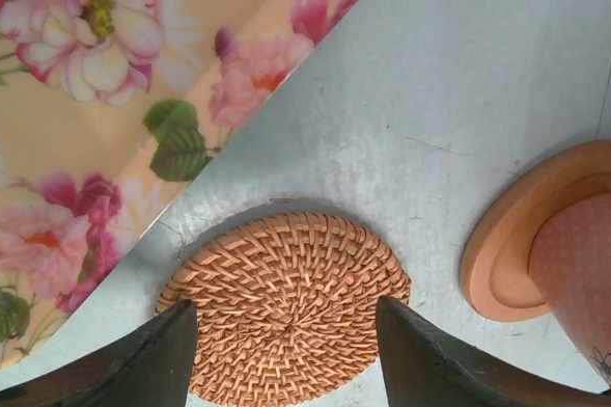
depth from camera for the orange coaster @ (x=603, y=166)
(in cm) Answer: 16.7 cm
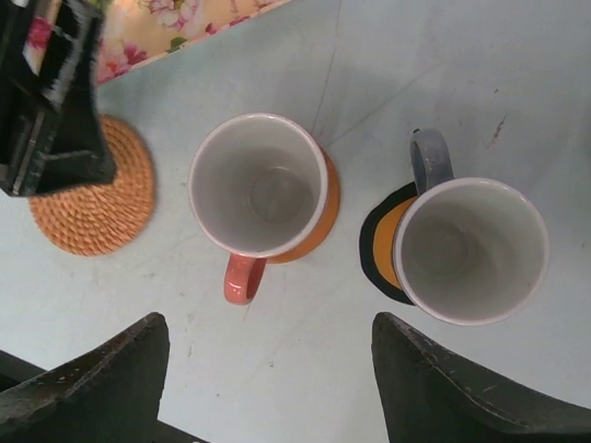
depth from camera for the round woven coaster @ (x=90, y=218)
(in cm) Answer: 34.0 cm
